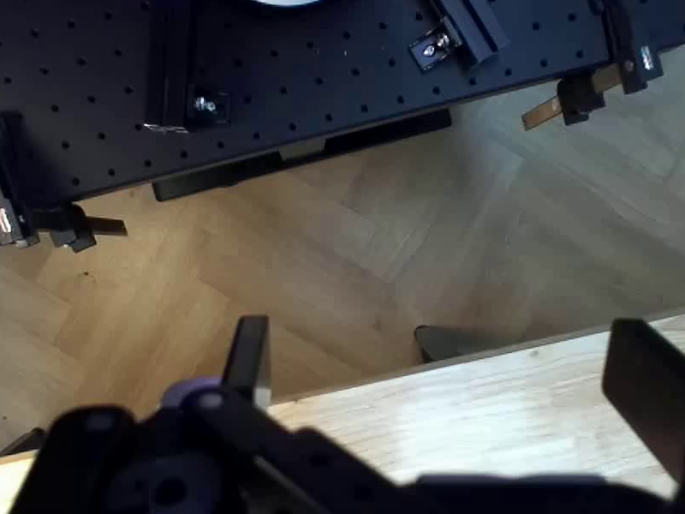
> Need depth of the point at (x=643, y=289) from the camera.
Approximately 1.40 meters.
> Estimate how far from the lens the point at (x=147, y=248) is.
Estimated at 1.34 meters.
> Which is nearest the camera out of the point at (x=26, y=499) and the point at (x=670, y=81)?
The closer one is the point at (x=26, y=499).
